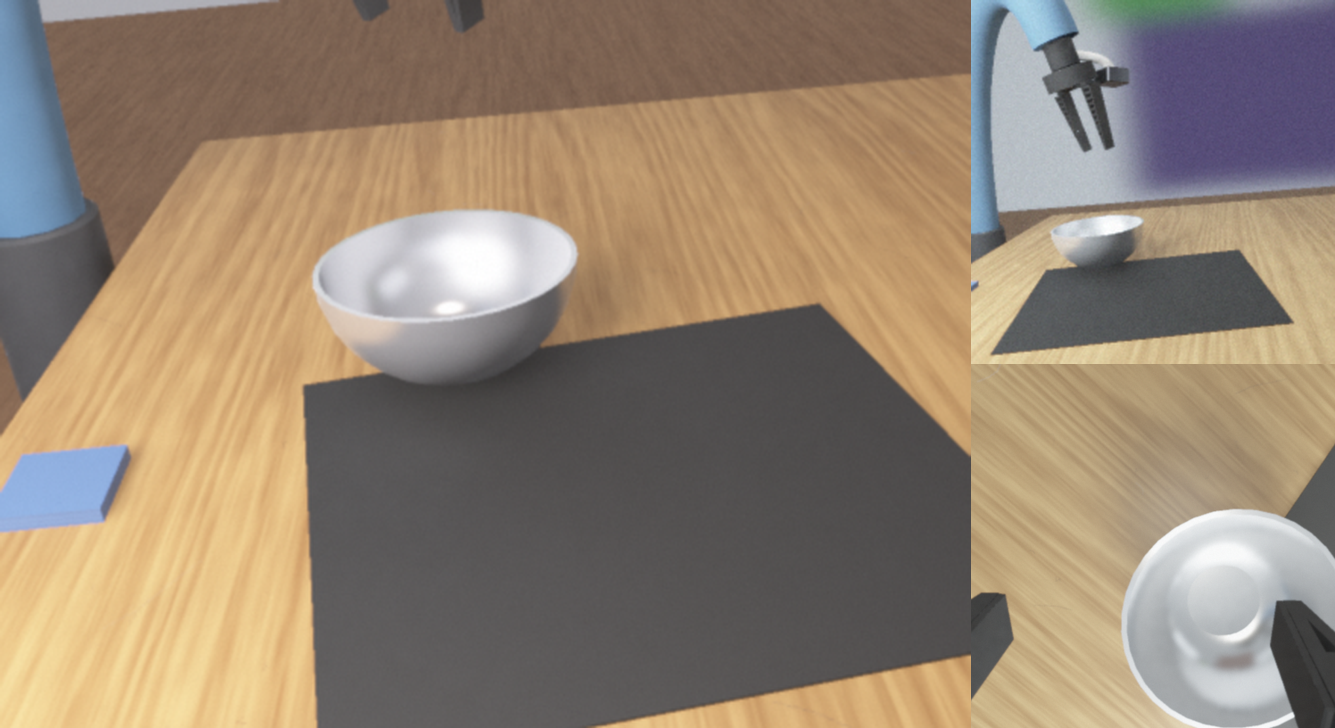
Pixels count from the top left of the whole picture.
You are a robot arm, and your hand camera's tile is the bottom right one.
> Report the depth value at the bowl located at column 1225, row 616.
Roughly 26.0 centimetres.
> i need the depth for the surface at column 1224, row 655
Roughly 25.9 centimetres.
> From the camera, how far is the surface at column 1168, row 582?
Roughly 25.1 centimetres.
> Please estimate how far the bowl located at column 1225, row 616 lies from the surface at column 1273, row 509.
Roughly 8.4 centimetres.
